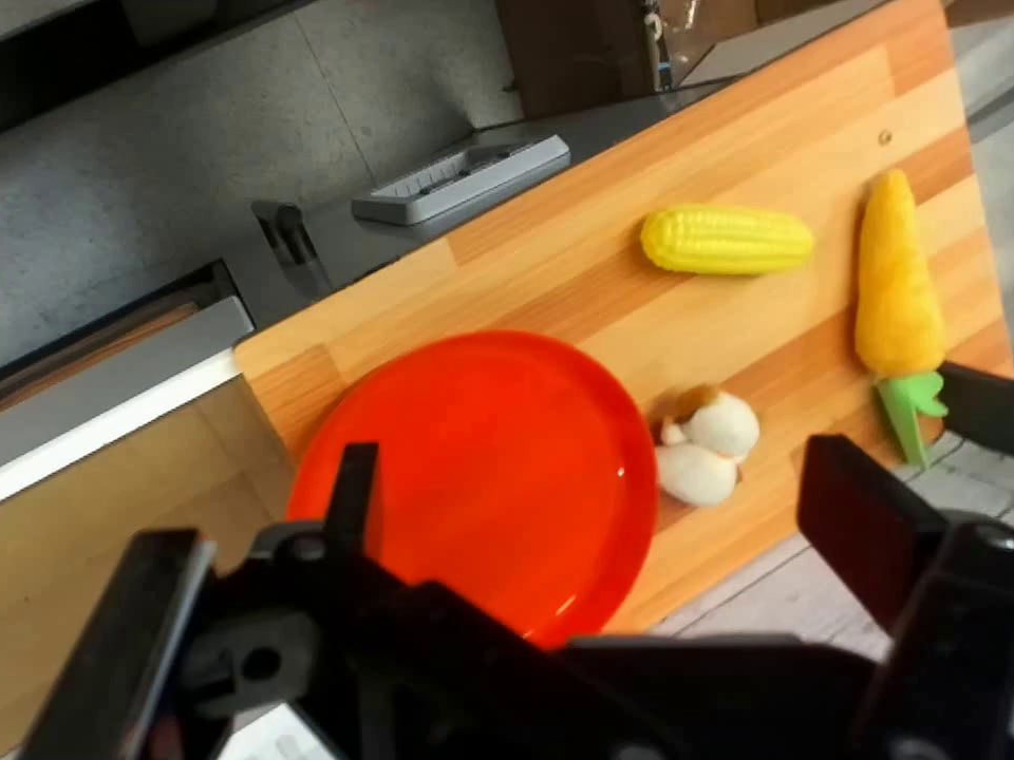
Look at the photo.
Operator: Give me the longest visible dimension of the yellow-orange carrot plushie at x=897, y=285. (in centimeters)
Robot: About 16.8 cm.
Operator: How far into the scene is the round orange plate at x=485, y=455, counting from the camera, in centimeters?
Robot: About 36.9 cm.
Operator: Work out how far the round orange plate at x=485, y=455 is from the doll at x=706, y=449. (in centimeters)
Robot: About 10.8 cm.
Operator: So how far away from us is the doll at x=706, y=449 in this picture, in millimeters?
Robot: About 377 mm.
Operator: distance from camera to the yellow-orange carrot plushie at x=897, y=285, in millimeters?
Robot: About 396 mm.
